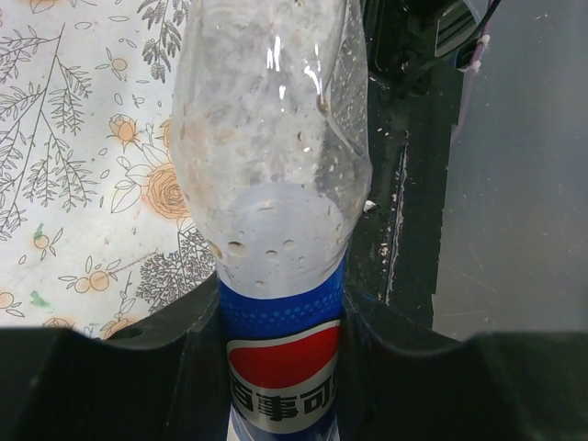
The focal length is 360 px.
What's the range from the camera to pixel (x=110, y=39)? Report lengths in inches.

Relative to the camera, pixel (x=110, y=39) sits at a depth of 9.9in.

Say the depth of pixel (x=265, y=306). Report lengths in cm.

Measured from the camera, pixel (x=265, y=306) is 8.3cm away.

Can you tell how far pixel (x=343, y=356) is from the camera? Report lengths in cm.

Relative to the camera, pixel (x=343, y=356) sits at a depth of 9.1cm.

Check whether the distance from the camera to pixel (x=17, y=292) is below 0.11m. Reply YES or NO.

NO

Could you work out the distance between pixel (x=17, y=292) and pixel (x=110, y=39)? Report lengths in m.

Between pixel (x=17, y=292) and pixel (x=110, y=39), the distance is 0.180m.

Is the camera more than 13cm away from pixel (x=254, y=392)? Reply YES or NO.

NO

